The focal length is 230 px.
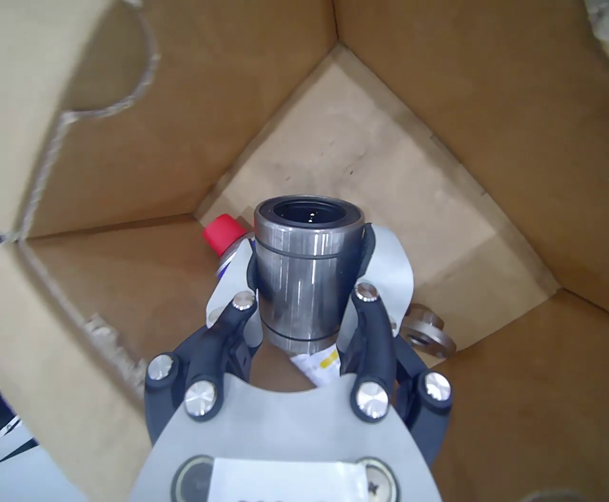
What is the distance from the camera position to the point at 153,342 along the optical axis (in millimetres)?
134

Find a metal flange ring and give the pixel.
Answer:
(426, 335)

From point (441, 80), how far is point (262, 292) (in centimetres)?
15.5

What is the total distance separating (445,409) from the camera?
6.2cm

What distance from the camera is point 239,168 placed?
0.227 m

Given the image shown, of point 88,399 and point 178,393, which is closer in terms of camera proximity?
point 178,393

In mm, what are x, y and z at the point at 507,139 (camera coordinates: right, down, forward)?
(113, -58, 116)

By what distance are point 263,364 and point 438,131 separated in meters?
0.236

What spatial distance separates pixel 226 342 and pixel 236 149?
0.183 meters

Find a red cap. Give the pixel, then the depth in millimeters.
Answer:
[223, 235], 196 millimeters

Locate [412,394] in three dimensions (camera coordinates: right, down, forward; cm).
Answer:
(3.4, 4.6, 6.8)

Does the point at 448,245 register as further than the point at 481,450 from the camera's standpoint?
Yes

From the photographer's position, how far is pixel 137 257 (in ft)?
0.535

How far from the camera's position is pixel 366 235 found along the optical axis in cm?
10.4

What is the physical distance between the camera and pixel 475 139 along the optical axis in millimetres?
141

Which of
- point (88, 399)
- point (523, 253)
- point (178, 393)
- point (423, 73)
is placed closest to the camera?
point (178, 393)

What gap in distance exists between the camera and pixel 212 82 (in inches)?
5.07

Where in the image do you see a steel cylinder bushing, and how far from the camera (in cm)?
[305,265], 9.3 cm

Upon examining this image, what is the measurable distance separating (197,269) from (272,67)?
17.1 cm

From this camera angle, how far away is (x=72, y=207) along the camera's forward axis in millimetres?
124
